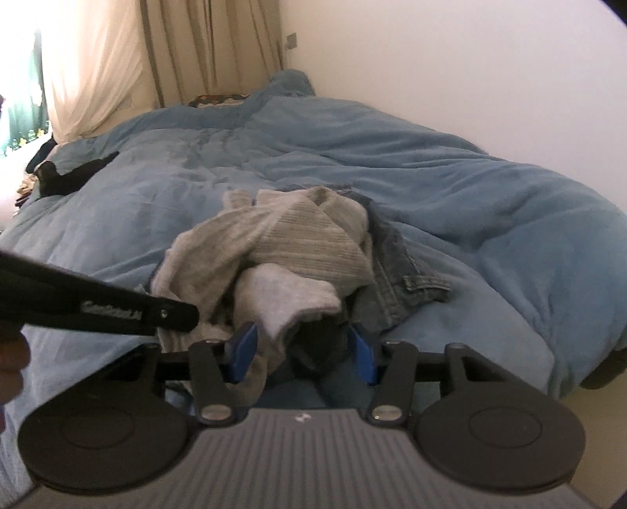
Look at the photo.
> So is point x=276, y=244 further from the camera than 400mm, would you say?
Nope.
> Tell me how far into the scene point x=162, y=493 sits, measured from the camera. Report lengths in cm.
3.7cm.
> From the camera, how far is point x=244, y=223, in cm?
21.2cm.
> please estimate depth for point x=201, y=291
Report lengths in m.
0.182m.
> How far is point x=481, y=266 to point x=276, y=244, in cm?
27.9cm.
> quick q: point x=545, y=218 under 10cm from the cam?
Nope.
